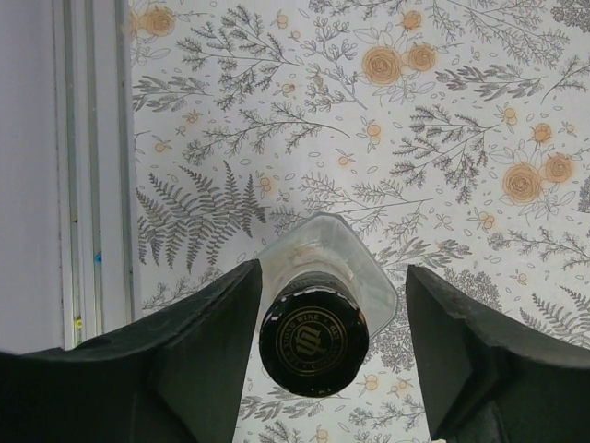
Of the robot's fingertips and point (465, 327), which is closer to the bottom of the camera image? point (465, 327)
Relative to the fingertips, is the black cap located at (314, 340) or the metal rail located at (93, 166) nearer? black cap
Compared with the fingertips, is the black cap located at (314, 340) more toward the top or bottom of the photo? bottom
